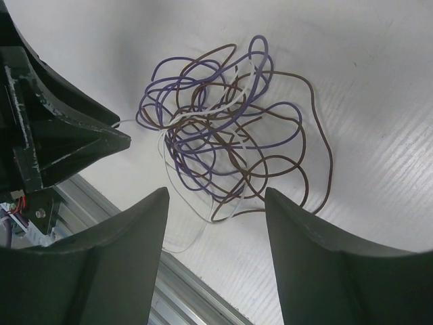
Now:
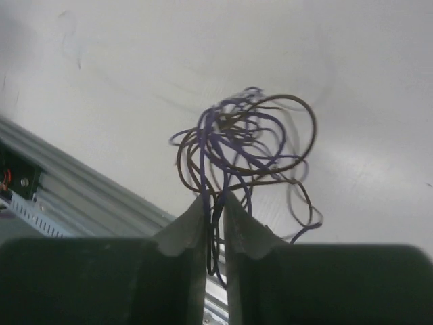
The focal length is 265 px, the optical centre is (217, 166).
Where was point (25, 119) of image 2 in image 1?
hidden
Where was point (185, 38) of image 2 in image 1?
[306, 20]
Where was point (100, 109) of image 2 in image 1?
[139, 131]
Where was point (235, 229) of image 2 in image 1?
on the gripper
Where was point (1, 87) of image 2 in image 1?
hidden
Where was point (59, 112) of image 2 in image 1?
hidden
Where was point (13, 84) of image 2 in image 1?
hidden
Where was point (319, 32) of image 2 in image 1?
out of view
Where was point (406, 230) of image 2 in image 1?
out of view
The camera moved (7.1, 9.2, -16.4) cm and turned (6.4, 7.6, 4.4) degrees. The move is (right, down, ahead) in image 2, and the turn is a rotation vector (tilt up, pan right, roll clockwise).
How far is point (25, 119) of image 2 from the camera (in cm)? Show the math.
Same point in image 1: hidden, so can't triangulate
Depth by eye ≈ 47.8 cm
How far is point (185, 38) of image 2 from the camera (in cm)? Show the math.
Same point in image 1: (306, 20)
Lens distortion: small
Without the rotation = (306, 20) rotated by (-6.4, -7.6, -4.4) degrees = (255, 56)
Shift in x = 255 − 185 = 70 px
Pixels from centre = 255 − 217 = 38 px
Depth = (focal length × move right − pixels from centre × move ahead) / shift = (265 × 7.1 − 38 × (-16.4)) / 70 = (1881.5 − (-623.2)) / 70 = 2504.7 / 70 = 35.8 cm
